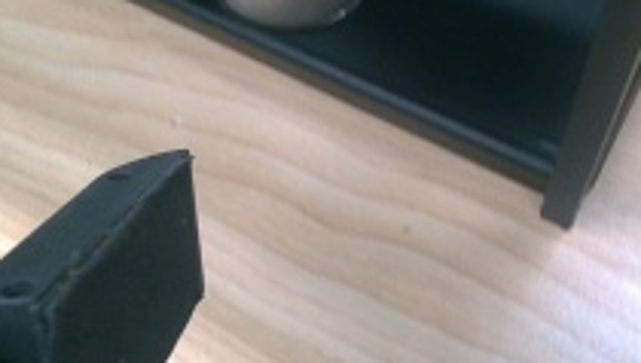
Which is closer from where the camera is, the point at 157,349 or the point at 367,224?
the point at 157,349

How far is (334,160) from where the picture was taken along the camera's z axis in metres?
0.247

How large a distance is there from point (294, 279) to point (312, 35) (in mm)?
101

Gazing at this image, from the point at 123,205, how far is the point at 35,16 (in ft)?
0.841

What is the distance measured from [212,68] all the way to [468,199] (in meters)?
0.119

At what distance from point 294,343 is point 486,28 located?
0.143m

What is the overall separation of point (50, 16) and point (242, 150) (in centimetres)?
11.9

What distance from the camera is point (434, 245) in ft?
0.733

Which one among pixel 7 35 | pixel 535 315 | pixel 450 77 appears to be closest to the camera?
pixel 535 315

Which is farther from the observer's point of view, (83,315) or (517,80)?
(517,80)

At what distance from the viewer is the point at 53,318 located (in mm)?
66

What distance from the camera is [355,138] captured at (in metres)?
0.251

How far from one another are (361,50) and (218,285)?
105mm

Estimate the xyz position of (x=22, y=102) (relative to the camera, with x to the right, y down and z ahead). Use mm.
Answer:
(-116, -32, 277)

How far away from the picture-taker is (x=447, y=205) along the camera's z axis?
231 mm

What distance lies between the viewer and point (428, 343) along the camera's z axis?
0.206 metres

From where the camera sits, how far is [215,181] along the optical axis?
248 mm

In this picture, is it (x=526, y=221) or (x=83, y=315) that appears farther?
(x=526, y=221)

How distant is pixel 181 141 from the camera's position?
25.9 centimetres

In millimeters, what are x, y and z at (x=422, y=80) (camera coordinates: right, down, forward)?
(39, -38, 249)

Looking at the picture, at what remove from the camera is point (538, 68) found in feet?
0.804

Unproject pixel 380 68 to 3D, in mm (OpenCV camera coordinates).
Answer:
(24, -44, 255)

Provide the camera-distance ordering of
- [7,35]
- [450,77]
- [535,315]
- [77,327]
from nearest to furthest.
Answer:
[77,327] < [535,315] < [450,77] < [7,35]
